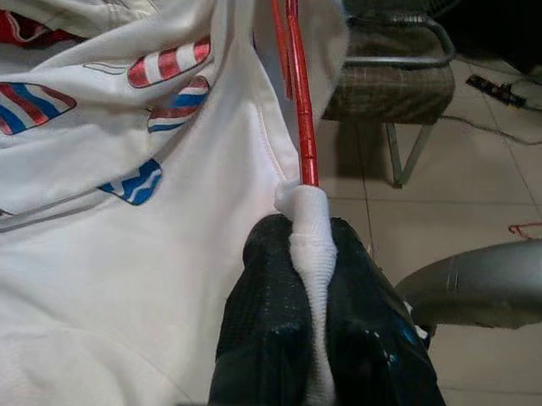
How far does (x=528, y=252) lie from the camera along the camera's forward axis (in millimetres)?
359

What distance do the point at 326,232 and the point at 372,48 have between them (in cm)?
97.5

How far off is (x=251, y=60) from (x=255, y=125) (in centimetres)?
3.1

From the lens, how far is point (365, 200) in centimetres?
111.6

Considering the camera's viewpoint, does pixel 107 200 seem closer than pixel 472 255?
Yes

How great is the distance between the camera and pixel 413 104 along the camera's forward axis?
90.4cm

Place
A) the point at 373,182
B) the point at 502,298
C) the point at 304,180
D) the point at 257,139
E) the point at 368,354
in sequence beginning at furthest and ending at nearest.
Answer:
1. the point at 373,182
2. the point at 502,298
3. the point at 257,139
4. the point at 304,180
5. the point at 368,354

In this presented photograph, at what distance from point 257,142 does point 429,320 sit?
461mm

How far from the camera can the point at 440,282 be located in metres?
0.450

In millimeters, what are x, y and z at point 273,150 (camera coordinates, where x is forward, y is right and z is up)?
(139, -1, 22)

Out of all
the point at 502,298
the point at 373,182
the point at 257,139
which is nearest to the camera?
the point at 257,139

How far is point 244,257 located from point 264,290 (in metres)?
0.019

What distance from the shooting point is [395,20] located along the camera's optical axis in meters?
0.955

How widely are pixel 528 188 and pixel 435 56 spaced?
0.625 metres

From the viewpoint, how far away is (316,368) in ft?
0.202

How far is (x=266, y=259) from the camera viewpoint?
6.9 cm

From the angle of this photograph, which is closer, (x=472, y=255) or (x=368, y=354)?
(x=368, y=354)

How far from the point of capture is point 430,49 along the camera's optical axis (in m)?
0.916

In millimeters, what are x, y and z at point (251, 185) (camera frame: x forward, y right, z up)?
(141, -9, 8)

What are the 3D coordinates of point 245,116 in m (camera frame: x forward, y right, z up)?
(0.155, -0.013, 0.040)

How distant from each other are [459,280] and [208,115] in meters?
0.388

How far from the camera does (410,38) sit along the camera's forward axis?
3.079ft

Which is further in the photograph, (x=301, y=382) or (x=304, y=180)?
(x=304, y=180)
